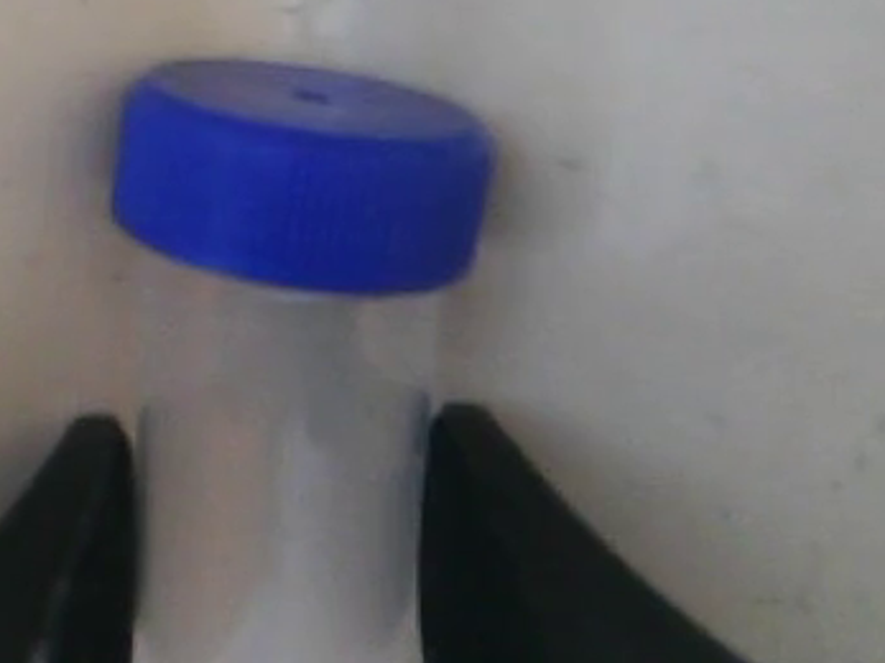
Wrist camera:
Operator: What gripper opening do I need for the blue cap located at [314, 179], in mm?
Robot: 30
